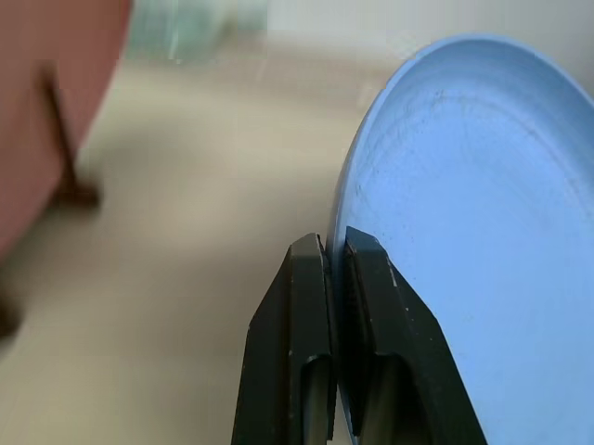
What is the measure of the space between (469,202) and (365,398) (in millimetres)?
104

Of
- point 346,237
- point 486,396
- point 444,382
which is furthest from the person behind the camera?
point 486,396

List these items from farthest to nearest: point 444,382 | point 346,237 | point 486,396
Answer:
1. point 486,396
2. point 346,237
3. point 444,382

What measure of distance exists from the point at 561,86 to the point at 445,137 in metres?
0.072

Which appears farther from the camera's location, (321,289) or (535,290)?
(535,290)

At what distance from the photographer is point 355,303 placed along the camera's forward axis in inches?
2.75

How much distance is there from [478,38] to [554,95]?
5.7cm

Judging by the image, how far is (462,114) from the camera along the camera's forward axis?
0.480 feet

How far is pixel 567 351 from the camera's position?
14.8 centimetres

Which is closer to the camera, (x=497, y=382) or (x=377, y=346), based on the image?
(x=377, y=346)

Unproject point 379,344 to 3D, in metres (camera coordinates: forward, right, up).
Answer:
(0.062, 0.015, -0.020)

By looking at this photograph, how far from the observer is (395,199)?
4.96 inches

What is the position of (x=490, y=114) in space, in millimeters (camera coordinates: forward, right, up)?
(155, 84, 46)

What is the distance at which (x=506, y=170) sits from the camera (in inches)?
6.26

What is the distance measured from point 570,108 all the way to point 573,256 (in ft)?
0.226

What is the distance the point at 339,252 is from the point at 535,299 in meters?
0.114

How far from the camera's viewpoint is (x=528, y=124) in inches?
6.52

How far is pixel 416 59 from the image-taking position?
120 mm

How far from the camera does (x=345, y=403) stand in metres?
0.074

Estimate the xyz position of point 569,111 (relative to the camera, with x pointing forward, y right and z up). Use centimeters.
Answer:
(16.8, 12.9, 5.2)

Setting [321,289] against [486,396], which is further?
[486,396]

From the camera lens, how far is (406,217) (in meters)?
0.127

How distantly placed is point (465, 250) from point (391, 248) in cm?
3.5
